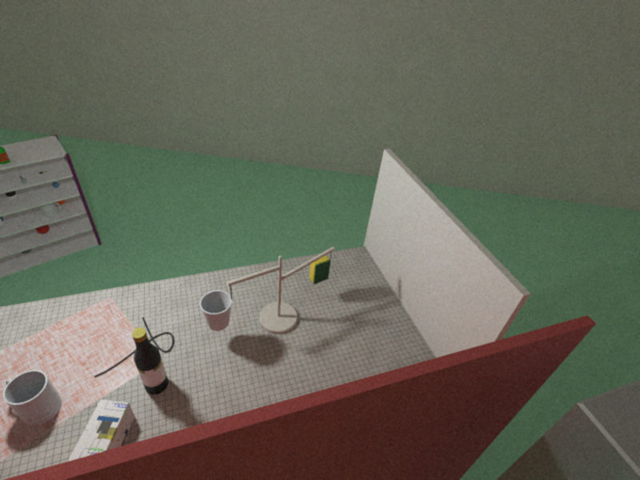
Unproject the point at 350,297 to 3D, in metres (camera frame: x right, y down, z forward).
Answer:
(0.108, 0.201, 1.354)

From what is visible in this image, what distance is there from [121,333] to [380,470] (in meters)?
0.827

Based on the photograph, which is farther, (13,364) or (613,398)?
(13,364)

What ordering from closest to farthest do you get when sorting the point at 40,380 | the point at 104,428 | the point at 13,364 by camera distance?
the point at 104,428 < the point at 40,380 < the point at 13,364

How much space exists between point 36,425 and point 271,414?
0.783 meters

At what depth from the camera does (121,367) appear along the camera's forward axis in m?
1.078

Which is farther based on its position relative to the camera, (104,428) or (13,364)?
(13,364)

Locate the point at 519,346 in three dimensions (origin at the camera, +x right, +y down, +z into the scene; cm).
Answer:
(33.8, 18.1, 65.3)

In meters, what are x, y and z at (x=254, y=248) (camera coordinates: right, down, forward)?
(-0.489, 0.062, 2.860)

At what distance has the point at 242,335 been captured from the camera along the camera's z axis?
3.915 feet

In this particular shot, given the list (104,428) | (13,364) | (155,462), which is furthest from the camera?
(13,364)

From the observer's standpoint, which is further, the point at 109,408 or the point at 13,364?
the point at 13,364

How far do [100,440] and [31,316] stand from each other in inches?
21.44

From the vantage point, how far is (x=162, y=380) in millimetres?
1010

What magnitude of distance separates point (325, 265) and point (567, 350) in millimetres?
676

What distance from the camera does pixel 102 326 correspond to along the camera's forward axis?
1.175m

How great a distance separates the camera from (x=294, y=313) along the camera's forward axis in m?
1.260

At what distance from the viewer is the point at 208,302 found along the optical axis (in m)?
1.093

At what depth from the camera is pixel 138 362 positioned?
0.936m

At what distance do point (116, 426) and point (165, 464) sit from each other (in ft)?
1.603

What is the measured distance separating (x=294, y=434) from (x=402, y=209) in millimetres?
837

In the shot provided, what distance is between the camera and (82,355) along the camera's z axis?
1.095 meters

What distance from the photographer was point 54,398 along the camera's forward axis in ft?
3.117
